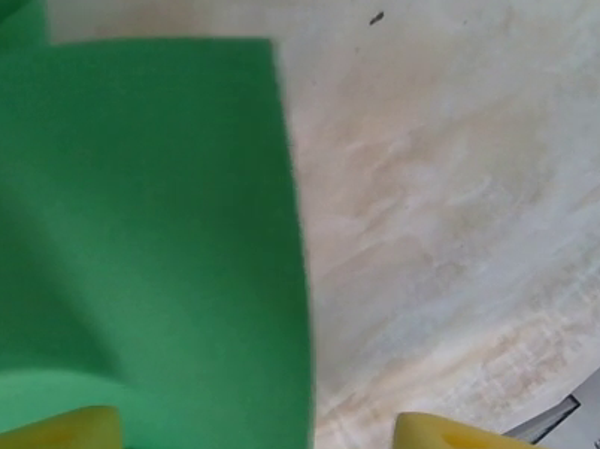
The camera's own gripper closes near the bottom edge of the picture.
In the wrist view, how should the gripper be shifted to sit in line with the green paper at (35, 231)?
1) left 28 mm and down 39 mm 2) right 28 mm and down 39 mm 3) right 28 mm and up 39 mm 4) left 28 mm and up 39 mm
4
